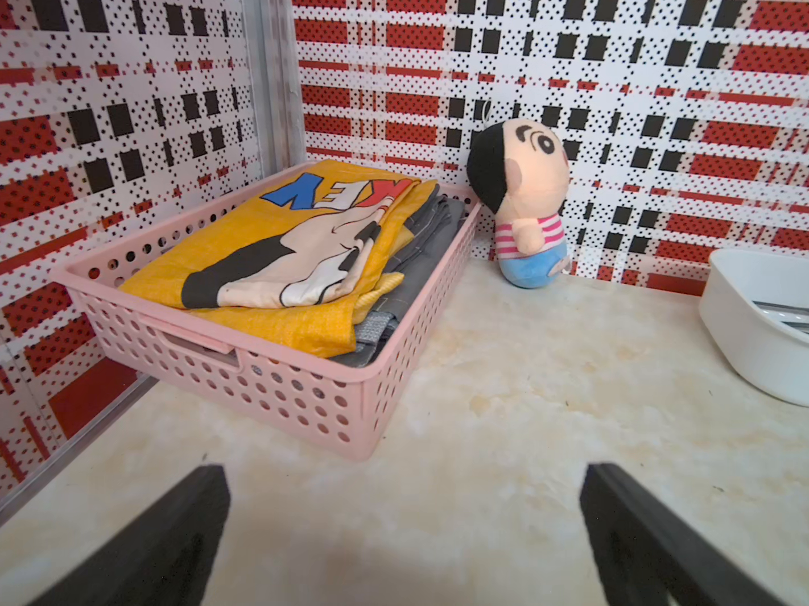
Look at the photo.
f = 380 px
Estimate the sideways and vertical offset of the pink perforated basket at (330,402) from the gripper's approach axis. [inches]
1.7 inches to the left, 3.1 inches down

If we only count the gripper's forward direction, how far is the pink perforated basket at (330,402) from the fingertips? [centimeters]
10.4 centimeters

